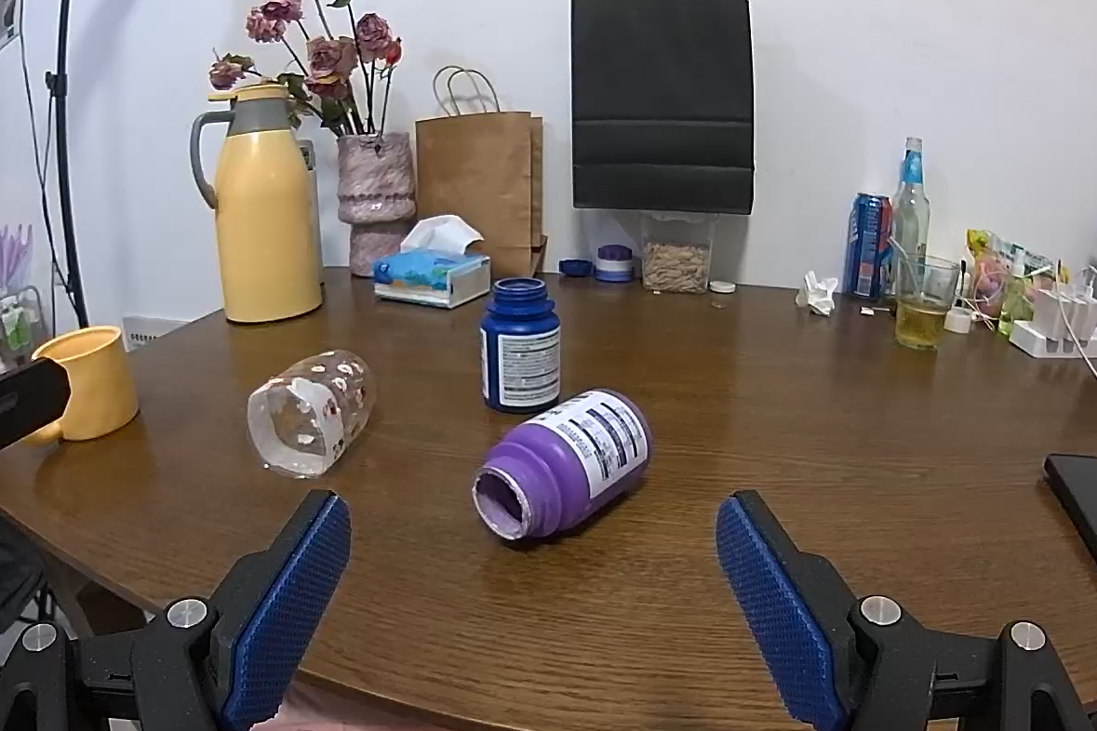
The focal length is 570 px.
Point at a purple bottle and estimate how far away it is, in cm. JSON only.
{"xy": [564, 463], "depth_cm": 28.3}
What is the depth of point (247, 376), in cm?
52.0
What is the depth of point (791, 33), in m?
0.726
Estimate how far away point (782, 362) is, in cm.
55.4
